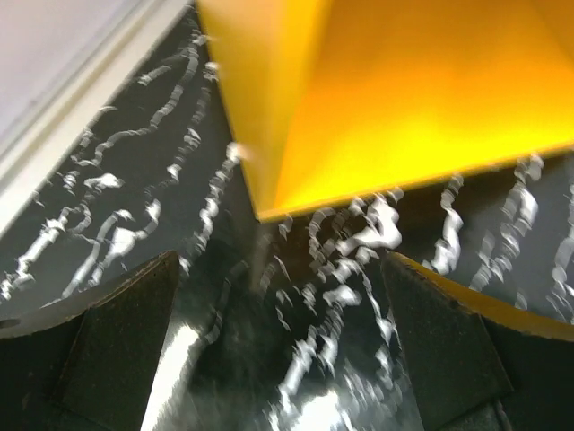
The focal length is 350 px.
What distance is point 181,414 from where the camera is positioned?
8.13 inches

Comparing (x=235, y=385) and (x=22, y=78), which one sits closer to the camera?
(x=235, y=385)

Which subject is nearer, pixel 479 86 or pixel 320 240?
pixel 320 240

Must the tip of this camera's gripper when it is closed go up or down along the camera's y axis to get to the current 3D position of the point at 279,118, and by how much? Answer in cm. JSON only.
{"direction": "up", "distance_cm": 6.0}

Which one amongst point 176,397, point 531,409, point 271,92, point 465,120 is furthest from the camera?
point 465,120

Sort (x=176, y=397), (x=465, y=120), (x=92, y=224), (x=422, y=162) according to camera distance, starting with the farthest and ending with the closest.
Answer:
(x=465, y=120), (x=422, y=162), (x=92, y=224), (x=176, y=397)

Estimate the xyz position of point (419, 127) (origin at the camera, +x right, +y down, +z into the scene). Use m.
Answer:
(0.108, -0.075, 0.287)

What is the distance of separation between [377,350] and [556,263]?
0.165m

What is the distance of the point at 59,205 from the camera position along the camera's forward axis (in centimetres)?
24.3

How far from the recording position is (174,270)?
5.81 inches

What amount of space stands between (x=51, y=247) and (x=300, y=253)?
0.169 m

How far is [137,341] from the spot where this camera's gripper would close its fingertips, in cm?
6.3

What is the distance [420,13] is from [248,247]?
0.282 m

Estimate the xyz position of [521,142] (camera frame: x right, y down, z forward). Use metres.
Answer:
(0.198, -0.065, 0.294)

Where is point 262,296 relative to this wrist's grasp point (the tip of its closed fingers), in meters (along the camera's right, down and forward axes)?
(-0.016, 0.033, 0.087)

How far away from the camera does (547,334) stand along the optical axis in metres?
0.068

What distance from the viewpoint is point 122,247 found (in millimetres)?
238

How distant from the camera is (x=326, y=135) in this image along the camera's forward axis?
0.273m

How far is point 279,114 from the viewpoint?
14.0 centimetres

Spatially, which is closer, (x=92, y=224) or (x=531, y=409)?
(x=531, y=409)

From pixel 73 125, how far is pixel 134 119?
4.6 cm

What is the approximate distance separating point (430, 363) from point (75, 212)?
9.47 inches

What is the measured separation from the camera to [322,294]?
241 millimetres

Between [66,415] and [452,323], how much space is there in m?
0.095

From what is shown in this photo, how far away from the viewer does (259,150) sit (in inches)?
7.17

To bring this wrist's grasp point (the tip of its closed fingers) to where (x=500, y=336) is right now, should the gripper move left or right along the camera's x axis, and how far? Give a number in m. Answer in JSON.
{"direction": "right", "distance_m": 0.046}

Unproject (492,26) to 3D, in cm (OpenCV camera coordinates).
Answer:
(20.2, -18.9, 34.1)
